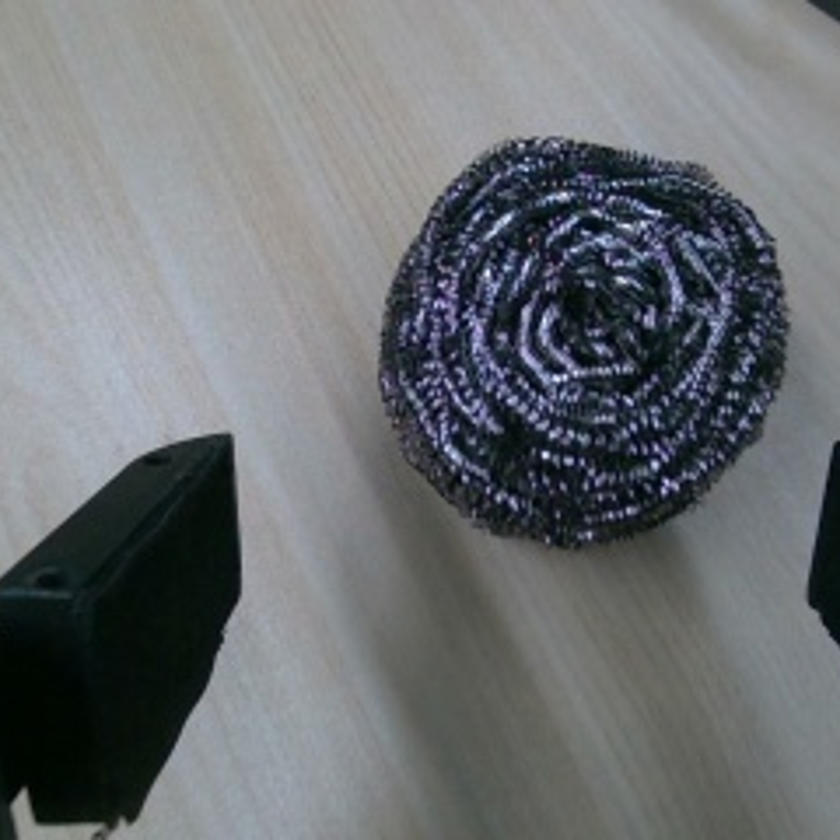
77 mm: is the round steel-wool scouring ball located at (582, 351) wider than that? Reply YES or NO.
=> NO
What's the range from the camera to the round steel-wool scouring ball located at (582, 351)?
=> Roughly 10.1 cm.
